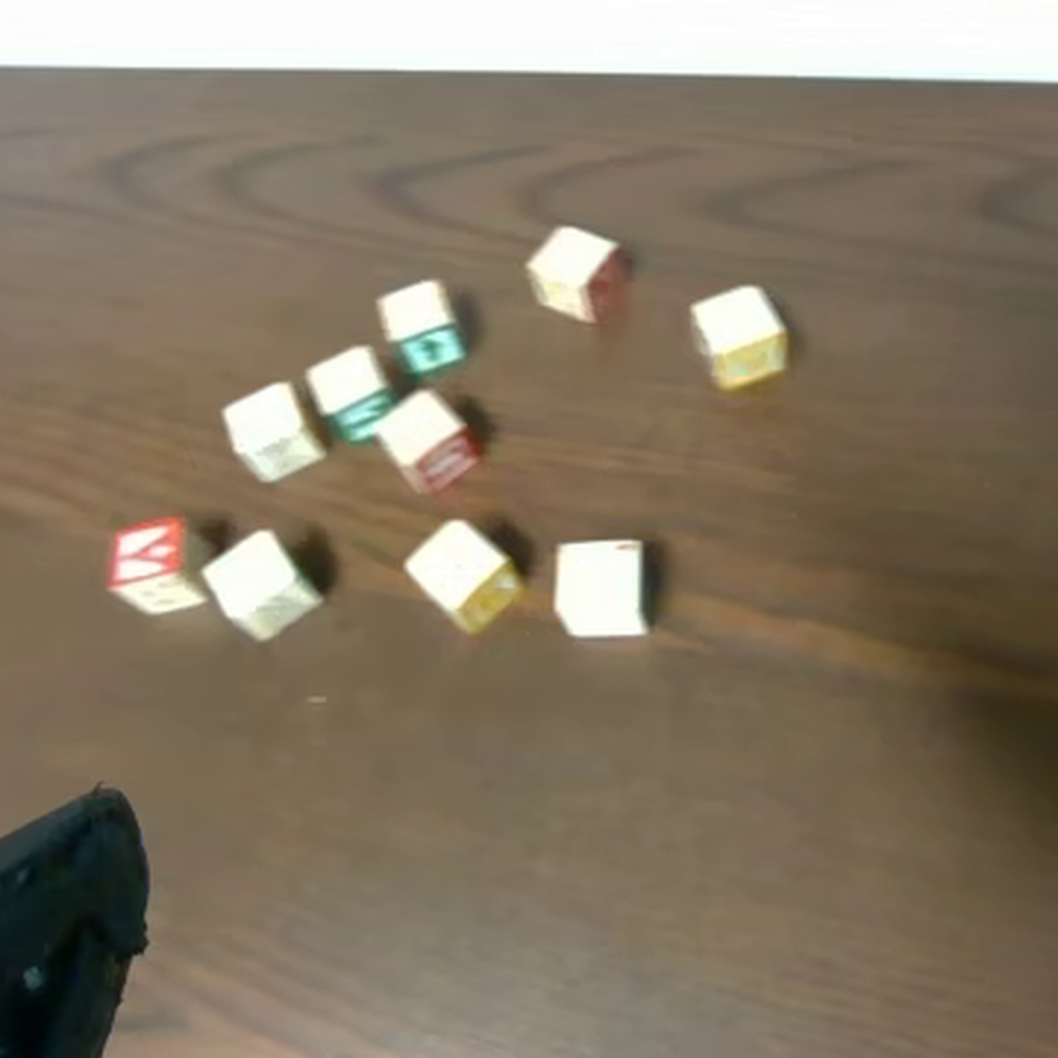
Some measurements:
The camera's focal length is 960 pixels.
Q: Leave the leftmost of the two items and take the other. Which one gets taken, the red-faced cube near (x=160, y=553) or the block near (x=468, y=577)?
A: The block.
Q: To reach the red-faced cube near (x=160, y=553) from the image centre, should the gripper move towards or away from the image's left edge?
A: Towards.
